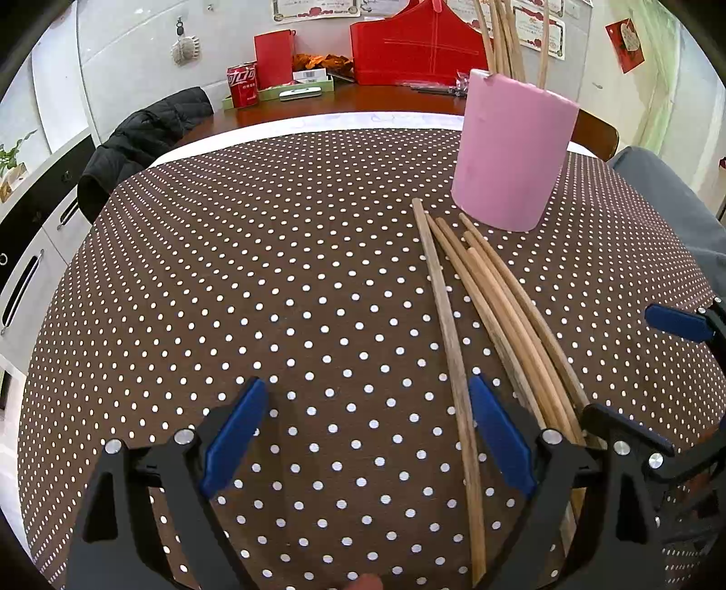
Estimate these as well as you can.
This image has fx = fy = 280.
From the camera's point of view, is the pink cylindrical holder near (507, 153) more than 0.08m away?
Answer:
yes
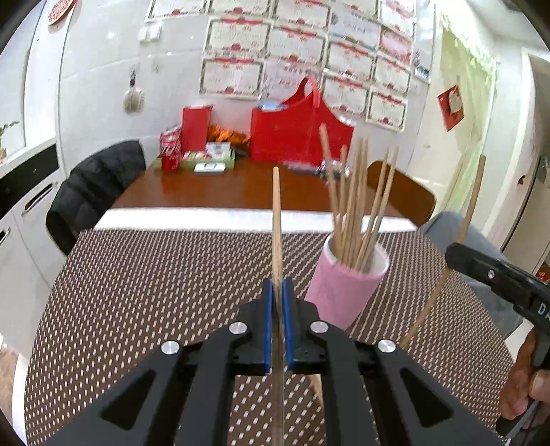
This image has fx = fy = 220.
From the camera's point of view, is the pale wooden chopstick near (277, 220) more than 0.37m away?
Answer:
no
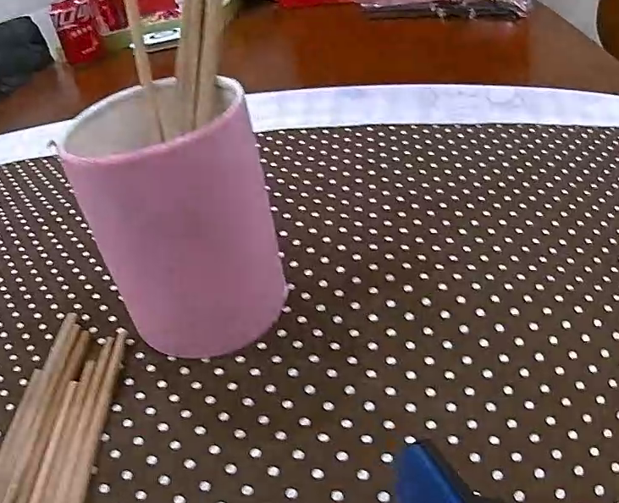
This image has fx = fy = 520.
From the camera's point of view, is the dotted worktop near (527, 372) more than 0.41m away?
Answer:
no
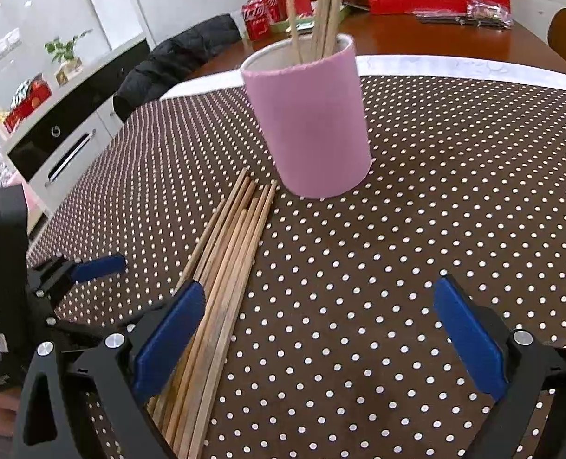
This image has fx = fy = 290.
From the camera's point of view, is the point at (312, 388) more than 0.11m away?
Answer:
yes
